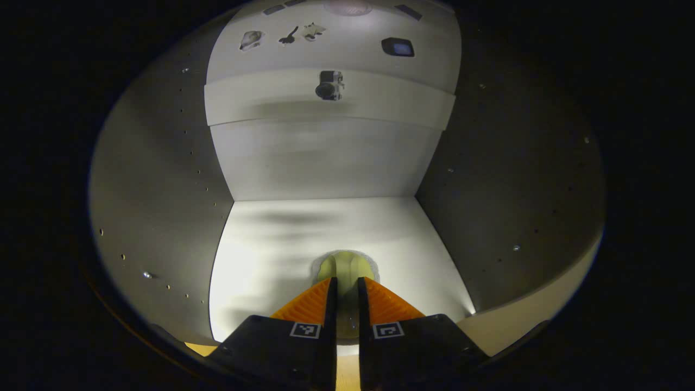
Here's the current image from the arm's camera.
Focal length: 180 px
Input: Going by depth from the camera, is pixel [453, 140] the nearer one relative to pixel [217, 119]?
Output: No
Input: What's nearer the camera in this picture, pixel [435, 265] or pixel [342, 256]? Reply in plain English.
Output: Pixel [342, 256] sits closer.
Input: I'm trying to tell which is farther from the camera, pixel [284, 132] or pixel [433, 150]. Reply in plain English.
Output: I think pixel [433, 150].
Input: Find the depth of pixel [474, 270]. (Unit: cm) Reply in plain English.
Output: The depth is 17.0 centimeters.
